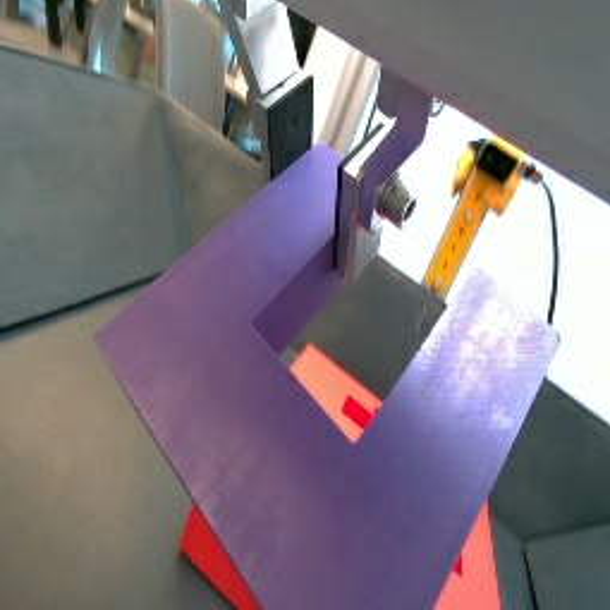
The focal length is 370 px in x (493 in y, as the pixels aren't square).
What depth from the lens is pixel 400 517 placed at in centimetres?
13.0

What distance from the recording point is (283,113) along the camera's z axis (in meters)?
0.191

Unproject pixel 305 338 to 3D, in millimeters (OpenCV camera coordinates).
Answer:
(0, 36, 535)

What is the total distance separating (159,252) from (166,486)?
281 millimetres

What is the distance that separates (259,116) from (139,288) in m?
0.345

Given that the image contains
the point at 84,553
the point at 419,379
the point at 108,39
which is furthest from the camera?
the point at 108,39

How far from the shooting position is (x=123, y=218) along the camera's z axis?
1.529ft

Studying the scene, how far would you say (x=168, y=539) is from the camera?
0.274 metres

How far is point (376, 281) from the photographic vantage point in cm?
51.4

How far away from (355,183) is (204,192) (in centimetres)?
45.1

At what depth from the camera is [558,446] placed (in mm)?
459

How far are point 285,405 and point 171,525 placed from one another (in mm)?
191

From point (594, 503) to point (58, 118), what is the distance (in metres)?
0.710

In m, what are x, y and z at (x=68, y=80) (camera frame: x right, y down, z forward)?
(-0.280, -0.200, 0.432)

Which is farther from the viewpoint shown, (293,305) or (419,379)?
(293,305)

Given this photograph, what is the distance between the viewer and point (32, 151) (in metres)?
0.378

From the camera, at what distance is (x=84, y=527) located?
0.829ft

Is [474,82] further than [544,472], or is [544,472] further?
[544,472]

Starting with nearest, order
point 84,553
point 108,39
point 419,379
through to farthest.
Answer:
point 419,379
point 84,553
point 108,39

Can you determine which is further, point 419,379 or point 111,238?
point 111,238

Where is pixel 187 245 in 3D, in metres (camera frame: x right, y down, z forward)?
(-0.179, -0.069, 0.568)

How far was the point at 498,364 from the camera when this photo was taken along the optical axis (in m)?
0.159

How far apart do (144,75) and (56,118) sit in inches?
84.16
